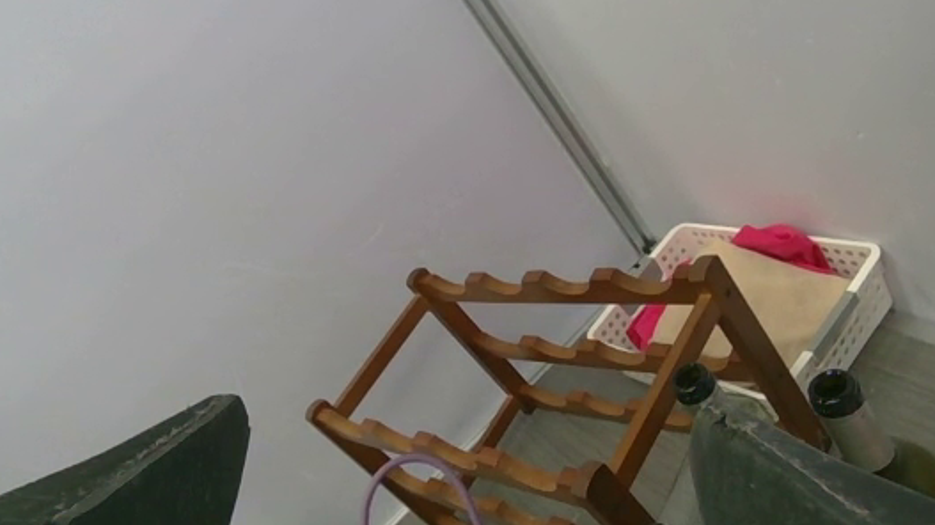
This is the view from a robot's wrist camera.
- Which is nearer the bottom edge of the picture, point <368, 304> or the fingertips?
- The fingertips are nearer the bottom of the picture than point <368, 304>.
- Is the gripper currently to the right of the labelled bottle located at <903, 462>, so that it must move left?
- Nope
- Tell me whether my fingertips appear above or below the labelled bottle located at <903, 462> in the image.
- The fingertips appear above the labelled bottle located at <903, 462> in the image.
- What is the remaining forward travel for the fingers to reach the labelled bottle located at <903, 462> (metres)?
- The forward offset of the labelled bottle located at <903, 462> from the gripper's fingertips along the gripper's pointing direction is 0.148 metres.
